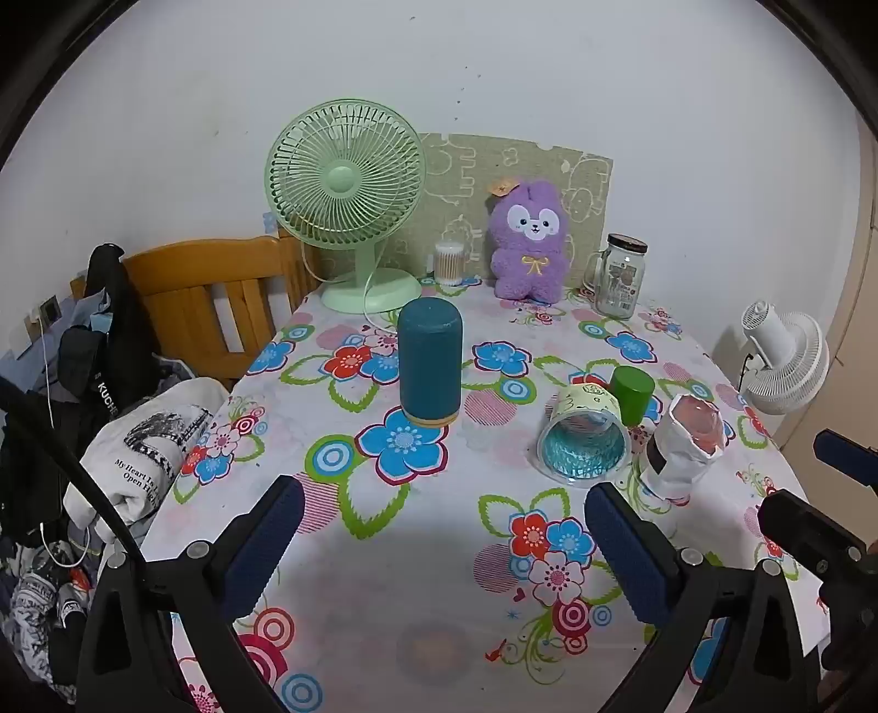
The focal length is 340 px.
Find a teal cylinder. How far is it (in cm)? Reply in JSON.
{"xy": [428, 325], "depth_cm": 25.9}
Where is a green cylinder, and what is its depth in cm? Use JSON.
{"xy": [632, 384], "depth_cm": 30.4}
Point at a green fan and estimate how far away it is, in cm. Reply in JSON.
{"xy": [345, 169], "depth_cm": 33.8}
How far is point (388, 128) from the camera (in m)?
0.328
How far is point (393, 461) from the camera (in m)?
0.283
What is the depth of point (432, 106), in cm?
44.4
